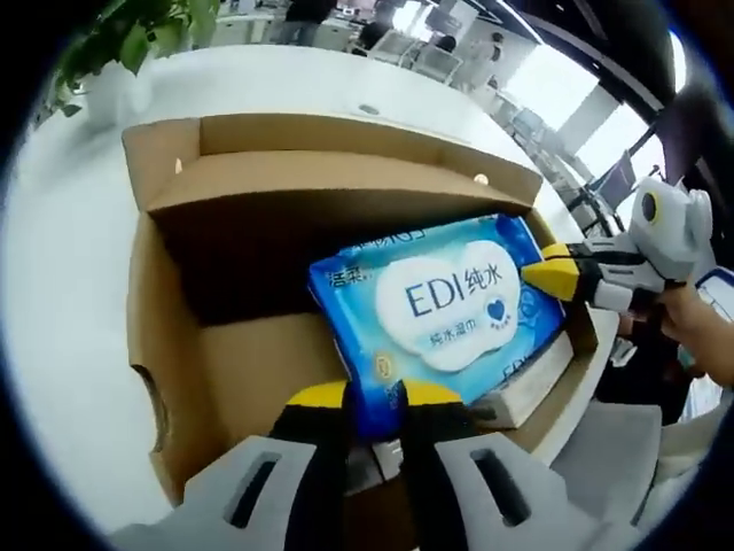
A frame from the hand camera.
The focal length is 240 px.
d(the wipes at (442, 301), the spot at (415, 162)): 0.217 m
d(the spot at (246, 405), the spot at (276, 231)): 0.106 m
d(the spot at (462, 359), the spot at (413, 127)): 0.406 m
d(the spot at (196, 418), the spot at (252, 198)): 0.102 m
